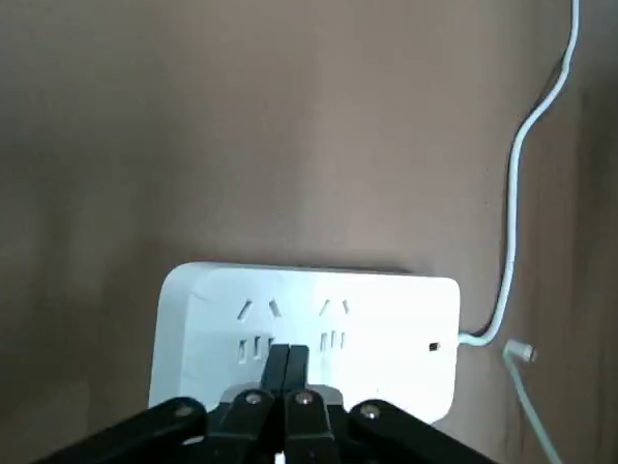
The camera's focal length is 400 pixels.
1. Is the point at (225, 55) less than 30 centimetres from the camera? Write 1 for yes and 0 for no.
1
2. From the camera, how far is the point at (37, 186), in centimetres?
13.1 centimetres.
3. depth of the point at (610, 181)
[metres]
0.608 metres.
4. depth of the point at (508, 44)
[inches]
14.5 inches.
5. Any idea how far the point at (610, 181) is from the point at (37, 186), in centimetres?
73.2 centimetres.
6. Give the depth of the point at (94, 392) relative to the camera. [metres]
0.142 metres.
